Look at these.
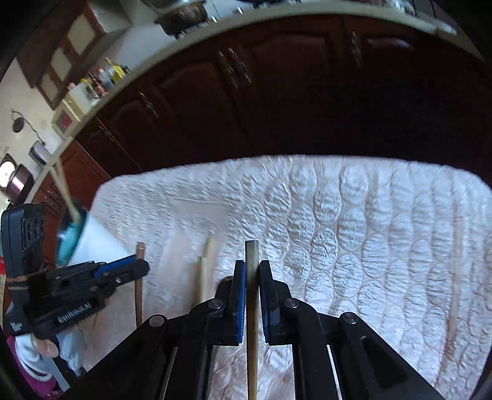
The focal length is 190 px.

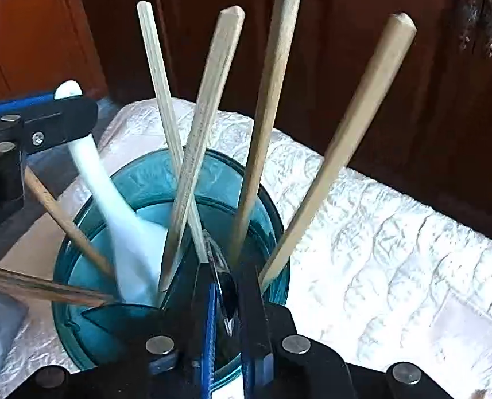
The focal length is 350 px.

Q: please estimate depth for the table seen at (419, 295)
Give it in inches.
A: around 10.0 inches
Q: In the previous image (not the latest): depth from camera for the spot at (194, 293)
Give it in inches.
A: around 9.2 inches
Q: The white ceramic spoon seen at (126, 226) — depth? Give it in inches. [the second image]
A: around 6.3 inches
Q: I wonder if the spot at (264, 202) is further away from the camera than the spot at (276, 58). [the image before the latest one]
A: no
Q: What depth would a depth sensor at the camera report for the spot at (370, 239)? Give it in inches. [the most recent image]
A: around 10.8 inches
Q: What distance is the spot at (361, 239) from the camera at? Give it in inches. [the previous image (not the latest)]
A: around 7.3 inches
